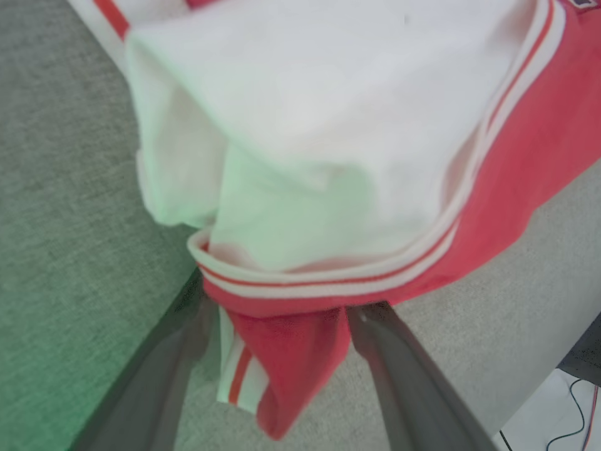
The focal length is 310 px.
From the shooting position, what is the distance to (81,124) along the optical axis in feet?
0.223

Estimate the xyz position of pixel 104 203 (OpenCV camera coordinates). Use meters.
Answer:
(-0.048, -0.005, 0.072)

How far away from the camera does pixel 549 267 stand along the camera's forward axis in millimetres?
167

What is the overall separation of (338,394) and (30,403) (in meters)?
0.094

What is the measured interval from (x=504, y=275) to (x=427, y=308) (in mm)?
49

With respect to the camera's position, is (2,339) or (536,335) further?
(536,335)

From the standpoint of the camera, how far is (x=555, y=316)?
18.4 centimetres

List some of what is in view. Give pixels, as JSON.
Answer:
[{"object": "garment", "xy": [322, 124]}]

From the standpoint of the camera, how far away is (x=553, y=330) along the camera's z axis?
188 mm

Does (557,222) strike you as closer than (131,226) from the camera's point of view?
No

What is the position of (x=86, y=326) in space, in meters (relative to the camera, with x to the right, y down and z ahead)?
(-0.054, 0.026, 0.074)

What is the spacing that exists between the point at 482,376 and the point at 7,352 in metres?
0.191

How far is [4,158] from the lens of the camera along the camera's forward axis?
2.47 inches

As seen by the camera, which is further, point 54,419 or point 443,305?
point 443,305

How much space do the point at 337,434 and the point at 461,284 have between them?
0.078m

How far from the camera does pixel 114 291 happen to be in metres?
0.076

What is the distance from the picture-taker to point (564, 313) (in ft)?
0.622

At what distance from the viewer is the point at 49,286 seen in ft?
0.229
